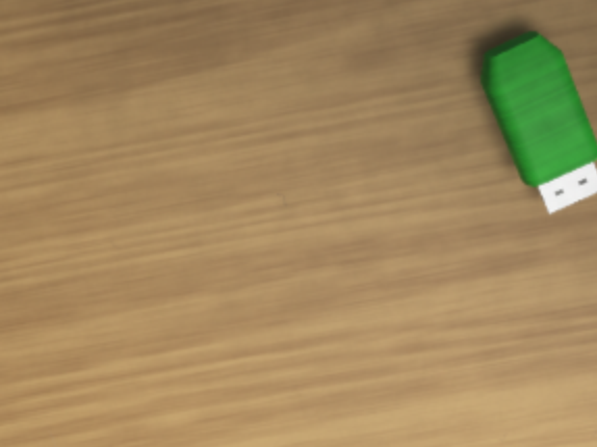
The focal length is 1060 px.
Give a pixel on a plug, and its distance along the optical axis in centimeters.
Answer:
(541, 119), 25.8 centimeters

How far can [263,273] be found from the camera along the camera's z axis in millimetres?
275

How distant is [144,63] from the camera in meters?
0.25

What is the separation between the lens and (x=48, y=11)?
24.5 cm

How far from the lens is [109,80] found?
0.829ft

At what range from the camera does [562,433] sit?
0.30 metres

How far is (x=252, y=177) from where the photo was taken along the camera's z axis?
10.45 inches

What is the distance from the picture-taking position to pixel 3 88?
0.822 feet
